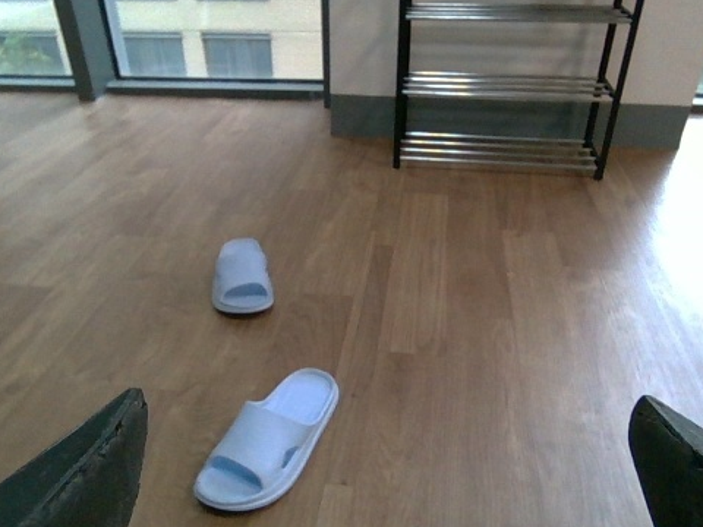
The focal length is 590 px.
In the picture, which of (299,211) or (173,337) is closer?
(173,337)

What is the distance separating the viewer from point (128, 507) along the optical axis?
89mm

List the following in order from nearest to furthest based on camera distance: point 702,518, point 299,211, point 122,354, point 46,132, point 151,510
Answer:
point 702,518
point 151,510
point 122,354
point 299,211
point 46,132

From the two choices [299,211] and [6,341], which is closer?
[6,341]

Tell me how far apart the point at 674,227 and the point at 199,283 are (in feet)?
3.26

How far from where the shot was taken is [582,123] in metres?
1.51

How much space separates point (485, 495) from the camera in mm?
666

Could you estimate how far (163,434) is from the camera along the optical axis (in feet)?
2.42

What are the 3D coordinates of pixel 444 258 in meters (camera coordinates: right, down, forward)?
(0.179, -0.009, 1.135)

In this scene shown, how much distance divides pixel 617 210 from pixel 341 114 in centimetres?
72.9

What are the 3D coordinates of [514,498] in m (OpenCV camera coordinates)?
(0.187, 0.270, 0.663)

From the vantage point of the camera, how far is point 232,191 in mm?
1384

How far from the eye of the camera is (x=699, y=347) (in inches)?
35.52

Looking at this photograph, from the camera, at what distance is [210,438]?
734mm

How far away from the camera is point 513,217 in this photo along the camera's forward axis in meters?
1.29

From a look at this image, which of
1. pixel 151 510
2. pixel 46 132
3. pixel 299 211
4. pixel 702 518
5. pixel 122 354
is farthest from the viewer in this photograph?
pixel 46 132

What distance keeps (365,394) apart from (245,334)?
0.23 metres

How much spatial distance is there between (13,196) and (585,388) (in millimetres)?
1263

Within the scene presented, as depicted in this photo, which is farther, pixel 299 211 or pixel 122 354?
pixel 299 211

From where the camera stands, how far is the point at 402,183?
1.44m

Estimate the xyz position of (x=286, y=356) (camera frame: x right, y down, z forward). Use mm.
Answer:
(-98, 140, 872)

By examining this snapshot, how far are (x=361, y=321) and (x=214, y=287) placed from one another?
25.7 cm

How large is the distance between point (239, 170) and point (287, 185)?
0.523 feet
